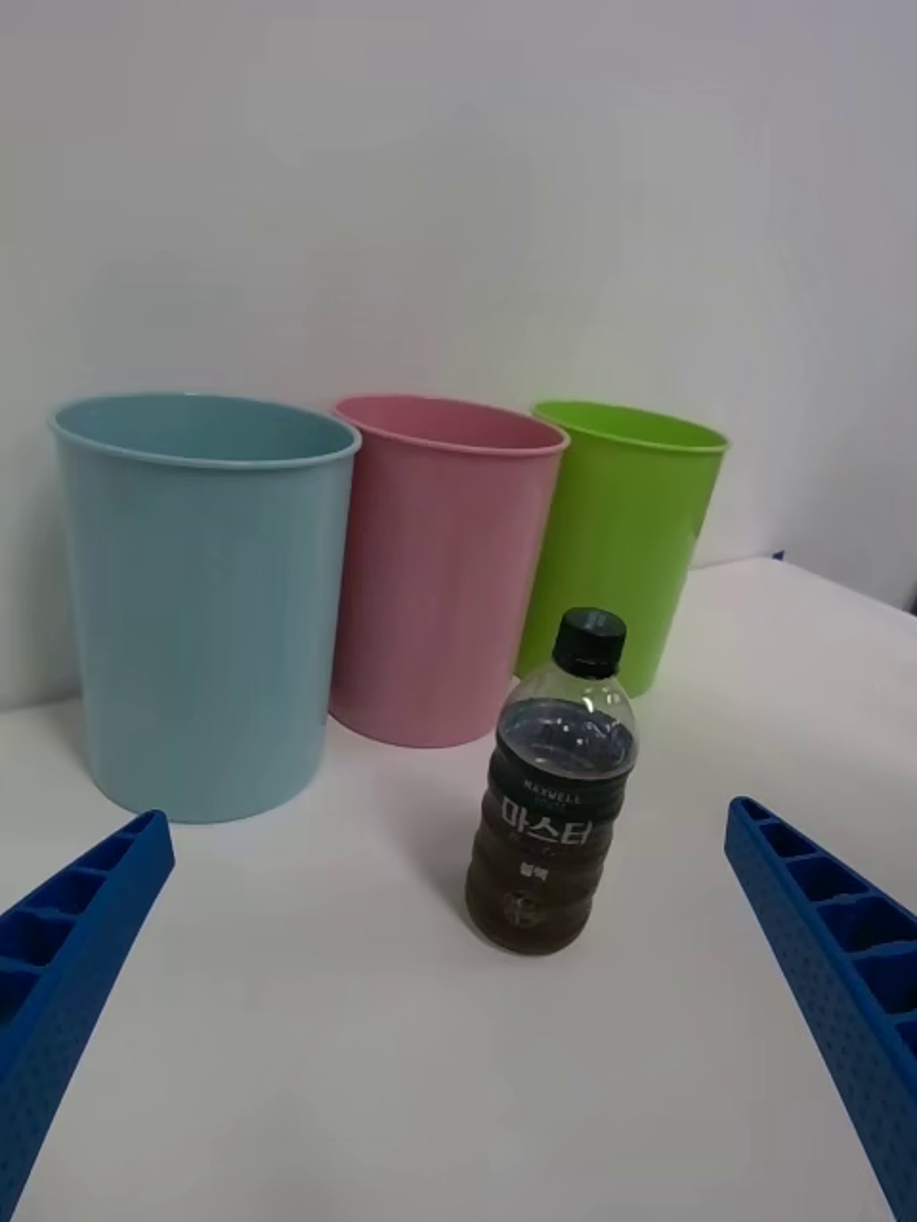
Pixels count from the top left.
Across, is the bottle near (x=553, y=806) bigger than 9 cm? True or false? false
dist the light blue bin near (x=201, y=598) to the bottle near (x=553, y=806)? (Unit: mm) around 204 mm
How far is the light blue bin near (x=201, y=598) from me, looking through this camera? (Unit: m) around 0.384 m
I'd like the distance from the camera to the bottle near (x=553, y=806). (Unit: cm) around 34.6 cm
